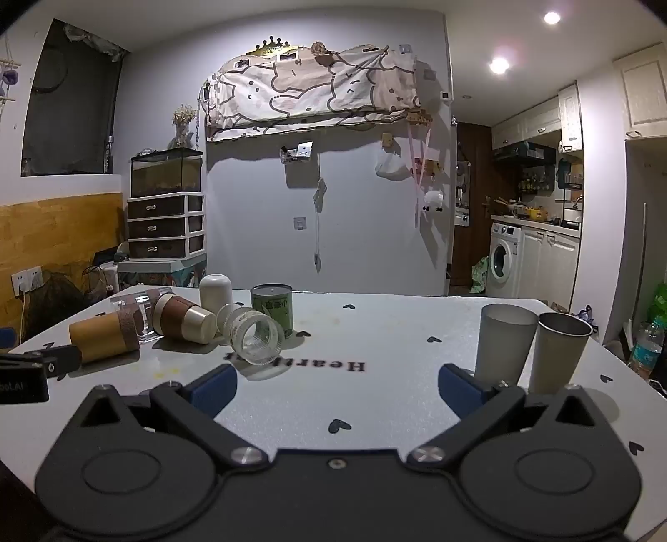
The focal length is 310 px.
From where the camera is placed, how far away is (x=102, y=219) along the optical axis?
47.06 inches

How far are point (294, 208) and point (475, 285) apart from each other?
102.83 inches

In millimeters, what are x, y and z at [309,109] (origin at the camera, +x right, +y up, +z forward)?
(-128, 762, 1154)

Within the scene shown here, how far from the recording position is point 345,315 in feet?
2.105

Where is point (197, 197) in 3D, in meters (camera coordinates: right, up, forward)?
(-0.643, 0.416, 1.256)

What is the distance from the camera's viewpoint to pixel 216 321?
50.1cm

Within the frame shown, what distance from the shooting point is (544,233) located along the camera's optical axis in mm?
2021

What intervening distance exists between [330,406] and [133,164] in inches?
55.50

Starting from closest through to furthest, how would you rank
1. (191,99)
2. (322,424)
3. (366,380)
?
(322,424) < (366,380) < (191,99)

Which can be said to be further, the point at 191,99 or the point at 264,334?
the point at 191,99

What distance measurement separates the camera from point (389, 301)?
0.732m

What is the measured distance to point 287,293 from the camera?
0.517 metres

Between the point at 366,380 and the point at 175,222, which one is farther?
the point at 175,222

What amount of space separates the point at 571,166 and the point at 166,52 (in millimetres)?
3149

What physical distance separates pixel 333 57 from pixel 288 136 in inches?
16.95

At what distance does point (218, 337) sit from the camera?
1.711ft

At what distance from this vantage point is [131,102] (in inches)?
46.68

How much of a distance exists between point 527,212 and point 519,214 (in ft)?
0.316

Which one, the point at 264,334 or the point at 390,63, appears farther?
the point at 390,63

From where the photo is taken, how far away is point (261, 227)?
1354 mm

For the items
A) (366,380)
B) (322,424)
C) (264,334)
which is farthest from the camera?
(264,334)

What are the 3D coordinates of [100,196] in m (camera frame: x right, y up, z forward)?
(-1.205, 0.470, 1.166)

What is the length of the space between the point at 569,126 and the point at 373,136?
1.562 metres
